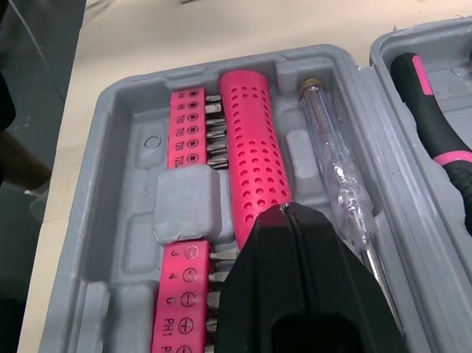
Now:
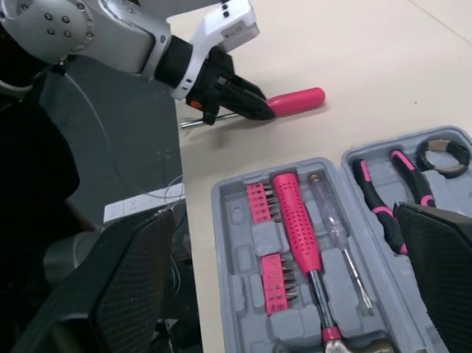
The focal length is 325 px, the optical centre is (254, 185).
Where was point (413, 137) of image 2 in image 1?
out of view
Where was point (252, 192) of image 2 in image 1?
[179, 104]
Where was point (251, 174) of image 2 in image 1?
[184, 70]
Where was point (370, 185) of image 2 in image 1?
[432, 104]
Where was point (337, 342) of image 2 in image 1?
out of view
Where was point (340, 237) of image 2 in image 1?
[357, 215]
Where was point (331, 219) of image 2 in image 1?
[340, 171]
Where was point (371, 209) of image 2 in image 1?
[434, 156]
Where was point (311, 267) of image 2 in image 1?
hidden
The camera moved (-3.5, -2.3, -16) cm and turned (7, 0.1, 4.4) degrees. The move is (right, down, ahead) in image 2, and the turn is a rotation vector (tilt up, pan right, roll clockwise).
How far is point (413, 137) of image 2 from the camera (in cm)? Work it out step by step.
Match in image 1: out of view, so can't triangulate
Estimated depth: about 31.9 cm
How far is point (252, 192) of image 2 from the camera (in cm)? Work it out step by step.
Match in image 1: (179, 104)
Lens distortion: small
Corrected for the turn = (179, 104) rotated by (-7, -0.1, -4.4) degrees = (176, 151)
Parallax in x = 176 - 252 = -76 px
Pixels from centre = 176 - 254 = -78 px
Depth = (focal length * move right - pixels from centre * move ahead) / parallax = (325 * (-3.5) - (-78) * (-16)) / (-76) = (-1137.5 - 1248) / (-76) = -2385.5 / (-76) = 31.4 cm
